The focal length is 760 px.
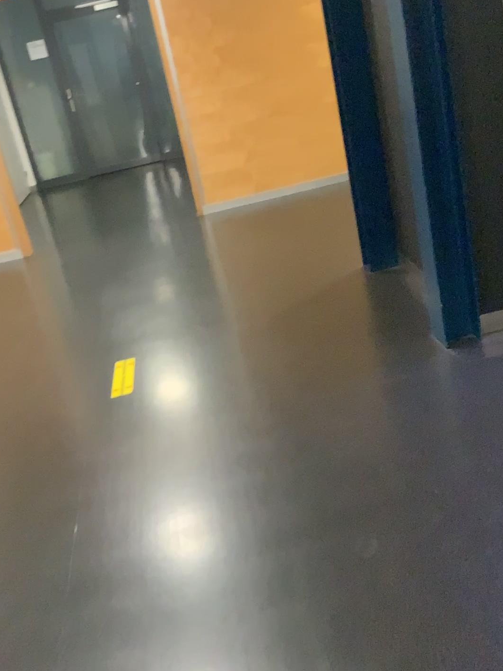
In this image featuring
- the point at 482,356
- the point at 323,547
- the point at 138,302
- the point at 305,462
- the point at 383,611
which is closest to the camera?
the point at 383,611

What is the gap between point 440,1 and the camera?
272 centimetres

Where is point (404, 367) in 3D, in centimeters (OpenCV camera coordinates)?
(62, 13, 310)

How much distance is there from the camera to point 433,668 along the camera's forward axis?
1.76 m

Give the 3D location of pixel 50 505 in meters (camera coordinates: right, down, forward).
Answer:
(-0.70, 0.59, 2.68)

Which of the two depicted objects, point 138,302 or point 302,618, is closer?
point 302,618

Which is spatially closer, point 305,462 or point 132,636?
point 132,636

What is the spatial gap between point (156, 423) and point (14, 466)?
0.58 metres

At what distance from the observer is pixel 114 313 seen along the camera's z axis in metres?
4.39

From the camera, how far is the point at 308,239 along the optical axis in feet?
16.2

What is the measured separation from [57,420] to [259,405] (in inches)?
35.8

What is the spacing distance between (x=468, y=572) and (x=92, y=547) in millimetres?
1127

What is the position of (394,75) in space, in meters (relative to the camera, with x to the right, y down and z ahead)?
(0.58, -1.05, 3.04)

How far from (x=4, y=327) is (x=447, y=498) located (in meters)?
3.19

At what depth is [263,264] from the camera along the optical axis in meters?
4.62

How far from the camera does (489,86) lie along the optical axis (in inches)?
112

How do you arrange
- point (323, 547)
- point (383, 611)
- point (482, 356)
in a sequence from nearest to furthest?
1. point (383, 611)
2. point (323, 547)
3. point (482, 356)

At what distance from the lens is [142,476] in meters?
2.73

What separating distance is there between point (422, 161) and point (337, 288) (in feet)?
3.95

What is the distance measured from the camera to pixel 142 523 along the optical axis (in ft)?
8.12

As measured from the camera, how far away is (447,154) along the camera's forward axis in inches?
115

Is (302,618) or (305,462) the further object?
(305,462)

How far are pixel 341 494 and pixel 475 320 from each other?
1174 millimetres
